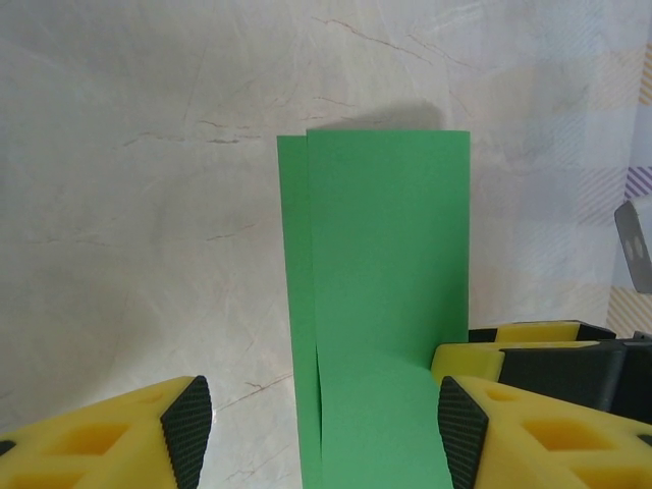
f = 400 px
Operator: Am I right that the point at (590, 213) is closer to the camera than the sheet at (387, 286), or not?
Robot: No
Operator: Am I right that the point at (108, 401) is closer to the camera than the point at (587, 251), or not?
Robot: Yes
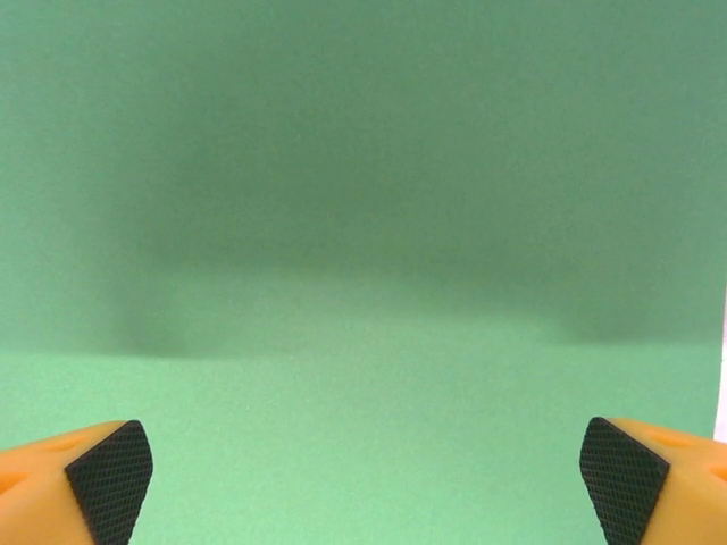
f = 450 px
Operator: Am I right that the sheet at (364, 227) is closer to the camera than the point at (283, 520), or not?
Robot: Yes
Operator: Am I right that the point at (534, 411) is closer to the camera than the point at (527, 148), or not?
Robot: No
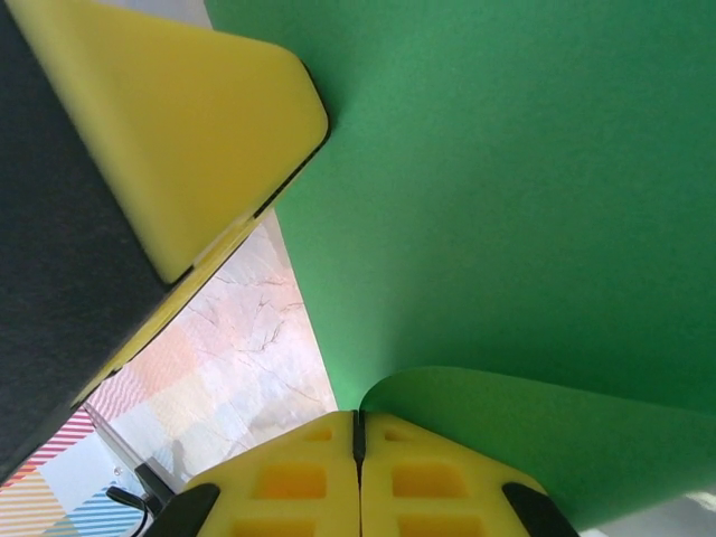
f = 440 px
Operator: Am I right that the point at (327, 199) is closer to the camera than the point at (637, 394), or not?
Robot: No
